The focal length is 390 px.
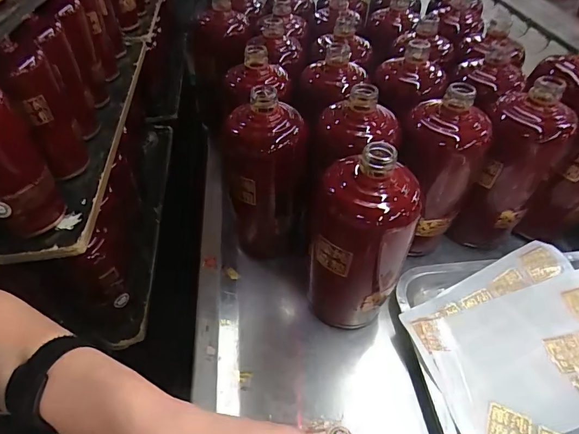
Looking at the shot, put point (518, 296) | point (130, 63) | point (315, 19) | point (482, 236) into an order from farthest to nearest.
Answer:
point (130, 63) > point (315, 19) > point (482, 236) > point (518, 296)

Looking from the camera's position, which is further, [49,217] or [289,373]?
[49,217]

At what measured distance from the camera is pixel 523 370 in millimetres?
379

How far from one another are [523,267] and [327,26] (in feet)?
1.355

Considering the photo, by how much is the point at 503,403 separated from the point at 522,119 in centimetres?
26.3

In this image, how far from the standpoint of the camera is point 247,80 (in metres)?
0.418

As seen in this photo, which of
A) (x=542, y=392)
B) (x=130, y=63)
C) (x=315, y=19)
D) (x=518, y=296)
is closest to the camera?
(x=542, y=392)

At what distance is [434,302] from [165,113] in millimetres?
808

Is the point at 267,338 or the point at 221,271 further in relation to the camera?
the point at 221,271

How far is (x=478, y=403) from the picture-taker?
351mm

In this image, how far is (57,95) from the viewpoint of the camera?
1.469 ft

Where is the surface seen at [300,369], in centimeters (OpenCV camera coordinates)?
(0.9, 14.3, 36.8)

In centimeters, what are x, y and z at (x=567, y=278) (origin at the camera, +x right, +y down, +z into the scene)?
(28.9, 6.4, 43.2)

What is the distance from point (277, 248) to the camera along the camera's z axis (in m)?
0.448

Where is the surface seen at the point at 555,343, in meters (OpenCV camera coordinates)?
(0.252, 0.121, 0.394)

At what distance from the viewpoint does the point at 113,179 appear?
59.5cm

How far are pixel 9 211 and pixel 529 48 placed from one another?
3.366 feet

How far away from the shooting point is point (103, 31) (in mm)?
671

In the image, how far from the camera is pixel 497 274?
0.431 metres

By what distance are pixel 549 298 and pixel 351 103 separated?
0.940 feet

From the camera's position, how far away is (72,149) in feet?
1.646

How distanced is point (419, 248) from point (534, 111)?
0.580 feet

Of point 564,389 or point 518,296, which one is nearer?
point 564,389
